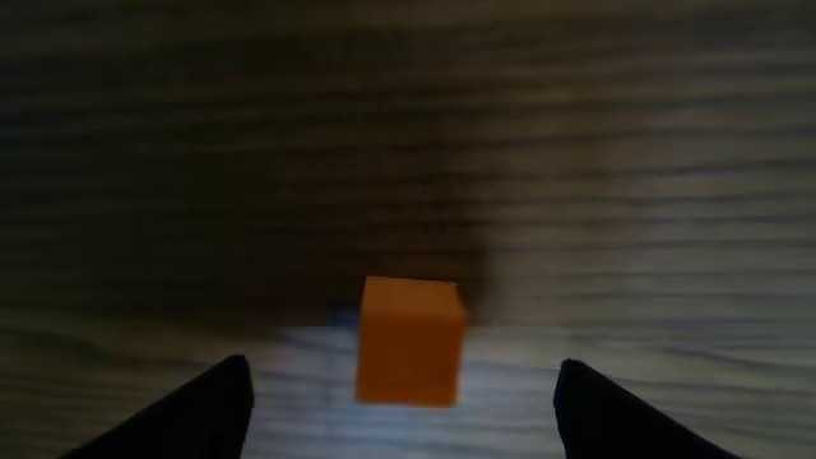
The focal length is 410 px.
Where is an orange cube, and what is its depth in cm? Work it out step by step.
Pixel: (412, 316)
Endpoints: (407, 403), (416, 281)
Span in pixels = √((416 − 407)² + (403 − 281)²) = 122 px
True span ≈ 3.3 cm
Depth = focal length × true span ÷ span in pixels = 410 × 3.3 ÷ 122 = 11.1 cm
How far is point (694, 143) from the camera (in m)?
0.119
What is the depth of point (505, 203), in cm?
12.1
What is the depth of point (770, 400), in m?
0.139
